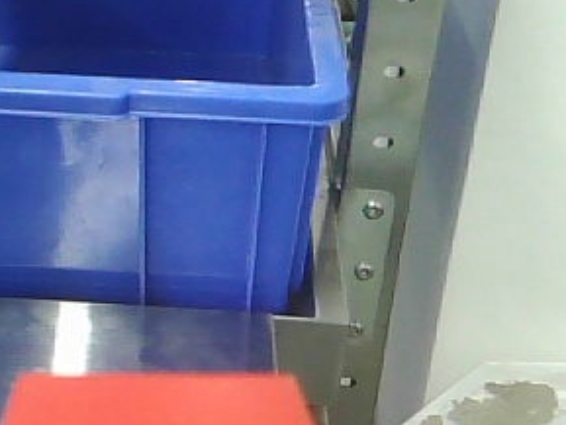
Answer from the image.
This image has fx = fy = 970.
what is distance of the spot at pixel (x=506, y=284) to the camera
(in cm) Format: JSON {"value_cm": 82.1}
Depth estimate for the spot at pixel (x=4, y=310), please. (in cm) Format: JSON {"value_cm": 55.0}
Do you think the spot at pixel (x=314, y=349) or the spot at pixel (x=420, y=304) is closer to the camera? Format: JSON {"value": "spot at pixel (x=314, y=349)"}
